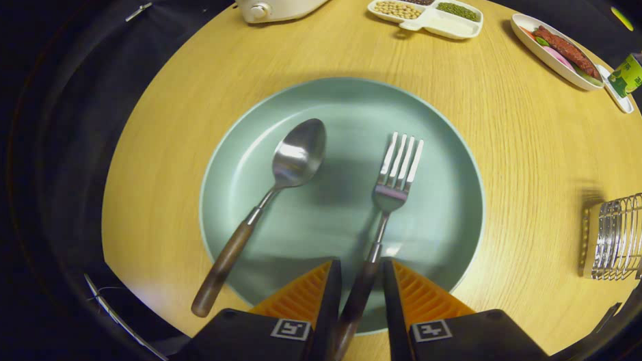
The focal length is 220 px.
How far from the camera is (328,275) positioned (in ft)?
0.409

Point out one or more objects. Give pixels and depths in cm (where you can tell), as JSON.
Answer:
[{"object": "pale green plate", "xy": [445, 210], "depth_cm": 14.0}, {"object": "green carton", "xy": [630, 73]}, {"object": "wire cutlery holder", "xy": [623, 237]}, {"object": "spoon", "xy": [291, 162], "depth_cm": 17.0}, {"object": "fork", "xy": [394, 179], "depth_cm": 15.4}]

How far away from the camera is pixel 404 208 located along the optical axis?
15.2 centimetres

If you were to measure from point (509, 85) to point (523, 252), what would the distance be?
200mm

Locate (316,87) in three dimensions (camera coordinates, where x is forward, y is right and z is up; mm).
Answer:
(172, -7, 88)

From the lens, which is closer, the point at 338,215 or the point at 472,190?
the point at 472,190

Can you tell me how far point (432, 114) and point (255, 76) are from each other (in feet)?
0.666

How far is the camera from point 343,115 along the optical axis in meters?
0.180

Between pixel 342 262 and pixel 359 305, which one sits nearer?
pixel 359 305

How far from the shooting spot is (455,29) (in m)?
0.182

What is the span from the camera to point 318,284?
0.116 m

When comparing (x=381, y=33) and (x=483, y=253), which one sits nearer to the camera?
(x=483, y=253)

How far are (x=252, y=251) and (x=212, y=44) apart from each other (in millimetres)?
396

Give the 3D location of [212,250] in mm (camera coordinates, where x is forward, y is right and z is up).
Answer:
(156, -89, -62)

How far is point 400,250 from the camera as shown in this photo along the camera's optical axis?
5.72 inches

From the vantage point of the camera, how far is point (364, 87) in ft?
0.538

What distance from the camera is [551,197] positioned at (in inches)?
4.71

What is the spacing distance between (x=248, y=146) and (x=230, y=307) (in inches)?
6.81
